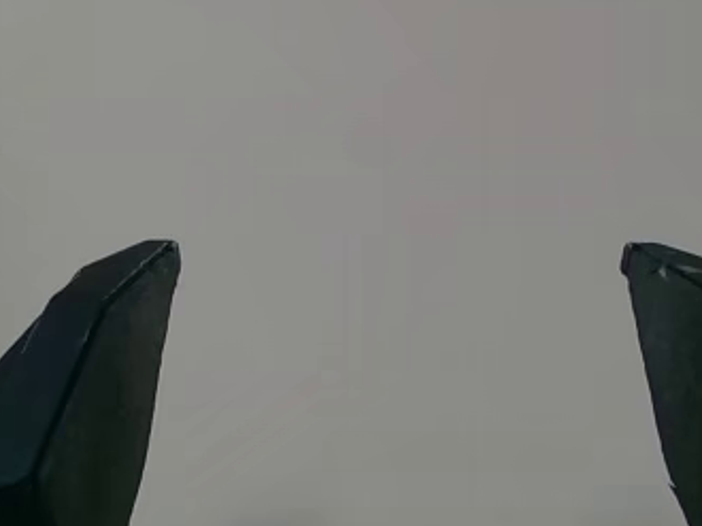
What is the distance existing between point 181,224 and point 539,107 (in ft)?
0.415

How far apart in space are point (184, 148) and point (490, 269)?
0.096 meters

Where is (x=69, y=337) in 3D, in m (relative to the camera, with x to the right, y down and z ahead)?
(-0.031, 0.008, 0.092)

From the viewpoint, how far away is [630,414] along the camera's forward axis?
0.641ft

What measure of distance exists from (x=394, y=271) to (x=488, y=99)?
0.288 feet

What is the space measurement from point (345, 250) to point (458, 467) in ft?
0.215

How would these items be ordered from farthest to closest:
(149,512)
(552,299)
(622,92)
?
(622,92) → (552,299) → (149,512)

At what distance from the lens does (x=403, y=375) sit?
196 mm

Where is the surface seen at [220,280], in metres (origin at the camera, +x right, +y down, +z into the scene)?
(-0.033, 0.004, 0.210)

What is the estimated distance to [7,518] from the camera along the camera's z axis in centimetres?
7.6

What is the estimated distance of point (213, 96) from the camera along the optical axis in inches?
10.31

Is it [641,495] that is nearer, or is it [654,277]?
[654,277]

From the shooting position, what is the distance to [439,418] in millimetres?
188

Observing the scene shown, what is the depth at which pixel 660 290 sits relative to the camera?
113 millimetres

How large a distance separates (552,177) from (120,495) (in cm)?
18.2

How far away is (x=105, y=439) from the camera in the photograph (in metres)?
0.095

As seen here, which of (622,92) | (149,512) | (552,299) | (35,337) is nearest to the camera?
(35,337)

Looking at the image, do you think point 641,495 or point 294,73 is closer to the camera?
point 641,495

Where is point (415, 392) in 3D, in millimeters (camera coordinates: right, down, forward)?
(15, 29, 193)

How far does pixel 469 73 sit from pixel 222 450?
0.536 ft

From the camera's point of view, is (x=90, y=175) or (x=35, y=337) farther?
(x=90, y=175)

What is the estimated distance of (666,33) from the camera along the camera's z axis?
32.3cm

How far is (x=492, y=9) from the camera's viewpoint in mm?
319
